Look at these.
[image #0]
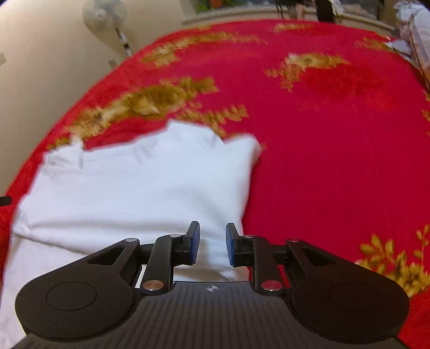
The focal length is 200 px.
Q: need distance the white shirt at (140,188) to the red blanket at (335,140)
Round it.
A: About 29 cm
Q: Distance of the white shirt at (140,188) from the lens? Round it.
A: About 25 cm
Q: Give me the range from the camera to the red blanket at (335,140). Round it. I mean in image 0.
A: About 26 cm
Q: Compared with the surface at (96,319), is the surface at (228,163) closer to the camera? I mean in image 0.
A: Nope
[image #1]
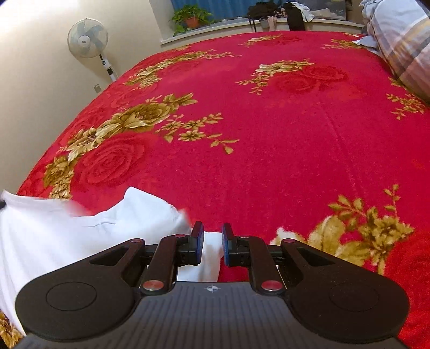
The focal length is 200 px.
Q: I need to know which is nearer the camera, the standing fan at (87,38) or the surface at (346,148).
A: The surface at (346,148)
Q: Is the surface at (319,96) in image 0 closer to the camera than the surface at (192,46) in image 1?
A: Yep
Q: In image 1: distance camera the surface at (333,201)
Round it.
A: About 22 cm
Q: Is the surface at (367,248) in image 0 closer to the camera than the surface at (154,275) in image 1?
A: Nope
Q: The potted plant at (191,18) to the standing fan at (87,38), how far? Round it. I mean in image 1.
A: About 109 cm
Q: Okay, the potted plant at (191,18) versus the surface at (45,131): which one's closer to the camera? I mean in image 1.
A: The surface at (45,131)
